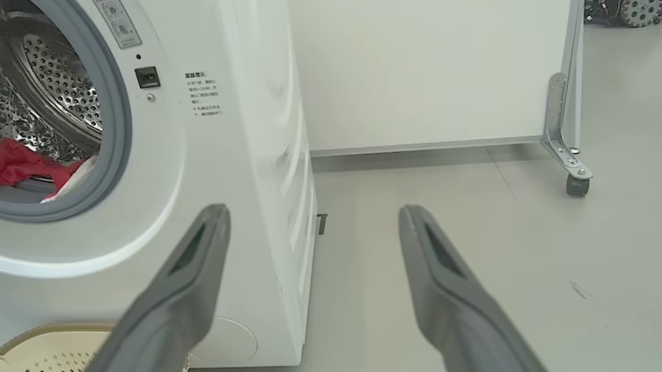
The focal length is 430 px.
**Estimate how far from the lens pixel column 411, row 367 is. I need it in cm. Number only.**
61

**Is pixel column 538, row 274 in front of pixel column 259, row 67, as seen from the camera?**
nope

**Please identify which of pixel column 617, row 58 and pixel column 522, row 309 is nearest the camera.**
pixel column 522, row 309

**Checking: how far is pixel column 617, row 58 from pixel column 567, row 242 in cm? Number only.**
125

